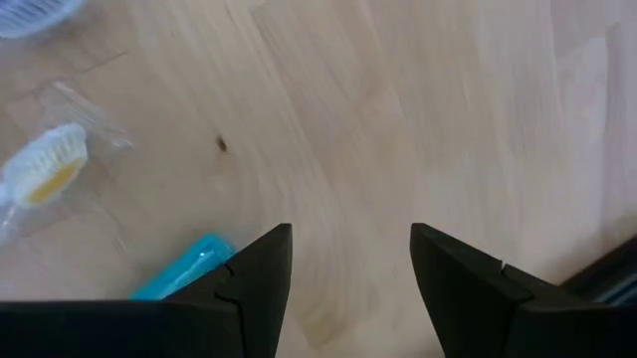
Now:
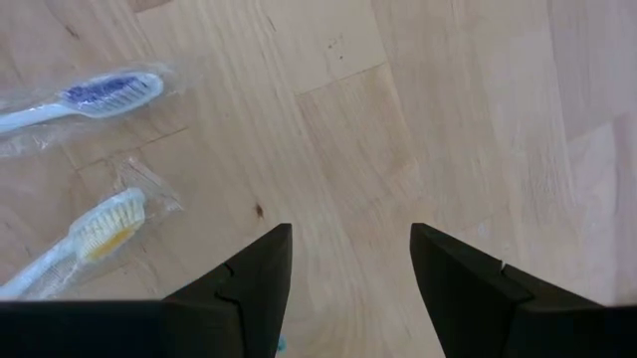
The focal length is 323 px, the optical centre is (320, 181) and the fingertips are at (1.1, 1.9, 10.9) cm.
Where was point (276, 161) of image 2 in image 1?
[235, 88]
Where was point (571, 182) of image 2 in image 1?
[559, 101]
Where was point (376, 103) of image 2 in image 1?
[345, 17]
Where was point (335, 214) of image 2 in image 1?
[310, 152]
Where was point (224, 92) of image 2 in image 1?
[164, 5]
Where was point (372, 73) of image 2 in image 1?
out of view
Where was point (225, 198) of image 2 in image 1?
[181, 132]
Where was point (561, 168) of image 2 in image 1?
[549, 87]
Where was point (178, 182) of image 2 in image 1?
[124, 115]
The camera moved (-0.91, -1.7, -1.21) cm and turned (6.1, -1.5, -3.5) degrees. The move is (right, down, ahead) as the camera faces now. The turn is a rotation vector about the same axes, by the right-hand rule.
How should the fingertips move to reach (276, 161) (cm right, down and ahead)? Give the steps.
Same point in image 1: (235, 88)
Lens distortion: small
With the camera's turn undone = (235, 88) rotated by (-6.1, 1.5, 3.5) degrees = (251, 120)
Shift in y = 120 - 161 = -41 px
Pixels from centre = 120 - 181 = -61 px
Depth = (focal length * move down - pixels from centre * move ahead) / shift = (323 * (-1.7) - (-61) * (-1.21)) / (-41) = (-549.1 - 73.81) / (-41) = -622.91 / (-41) = 15.2 cm
Right of the camera = (x - centre x) * depth / focal length = (276 - 320) * 15.2 / 323 = -2.1 cm
Down from the camera = (y - centre y) * depth / focal length = (161 - 181) * 15.2 / 323 = -0.9 cm
From the fingertips = (right, down, depth) - fingertips = (-2.1, -0.9, 15.2) - (1.1, 1.9, 10.9) = (-3.2, -2.8, 4.3) cm
Is that point where the fingertips would close? no
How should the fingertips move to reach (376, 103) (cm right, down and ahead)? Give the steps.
Same point in image 1: (345, 17)
Lens distortion: small
With the camera's turn undone = (345, 17) rotated by (-6.1, 1.5, 3.5) degrees = (361, 60)
Shift in y = 60 - 103 = -43 px
Pixels from centre = 60 - 181 = -121 px
Depth = (focal length * move down - pixels from centre * move ahead) / shift = (323 * (-1.7) - (-121) * (-1.21)) / (-43) = (-549.1 - 146.41) / (-43) = -695.51 / (-43) = 16.2 cm
Right of the camera = (x - centre x) * depth / focal length = (376 - 320) * 16.2 / 323 = 2.8 cm
Down from the camera = (y - centre y) * depth / focal length = (103 - 181) * 16.2 / 323 = -3.9 cm
From the fingertips = (right, down, depth) - fingertips = (2.8, -3.9, 16.2) - (1.1, 1.9, 10.9) = (1.7, -5.8, 5.3) cm
Is that point where the fingertips would close? no
